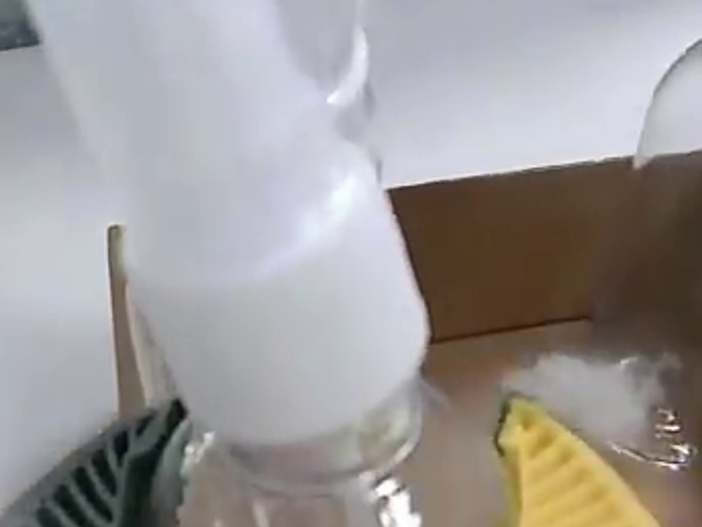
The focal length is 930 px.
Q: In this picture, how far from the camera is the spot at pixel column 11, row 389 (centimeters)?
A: 24.5 cm or so.
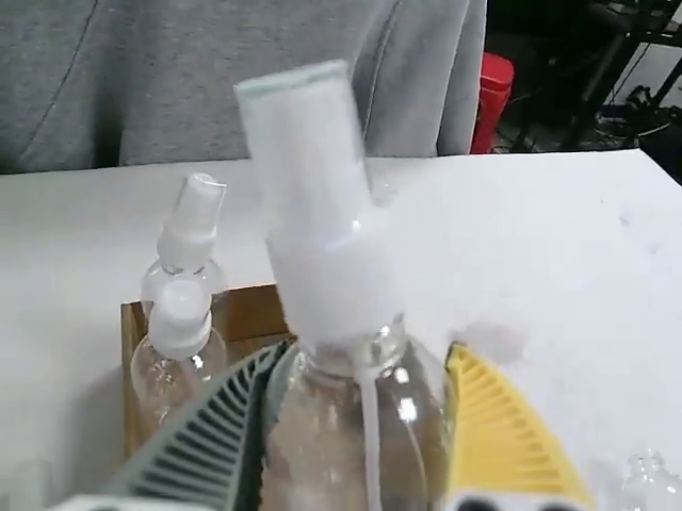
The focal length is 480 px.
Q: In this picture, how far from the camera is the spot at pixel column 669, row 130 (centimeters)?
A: 141.5 cm or so.
